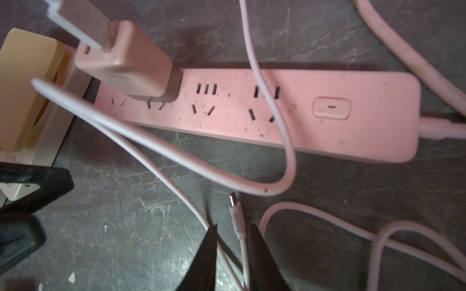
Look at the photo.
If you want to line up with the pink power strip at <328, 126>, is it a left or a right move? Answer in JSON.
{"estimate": "right"}
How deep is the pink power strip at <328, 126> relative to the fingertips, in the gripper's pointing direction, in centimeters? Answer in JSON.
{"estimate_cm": 2.2}
